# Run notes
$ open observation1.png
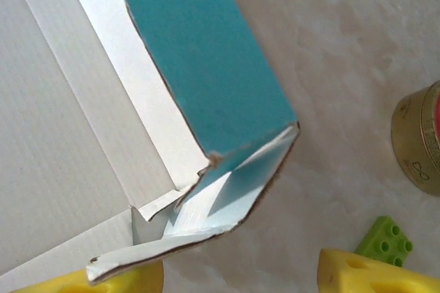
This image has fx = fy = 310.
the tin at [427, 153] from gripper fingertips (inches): 8
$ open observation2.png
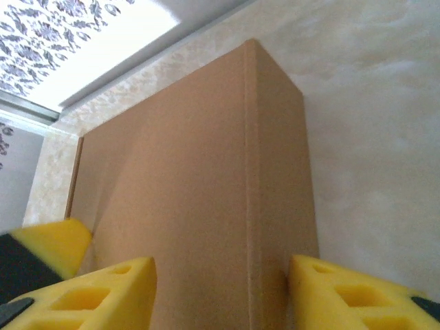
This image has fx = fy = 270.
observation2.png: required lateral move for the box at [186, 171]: left
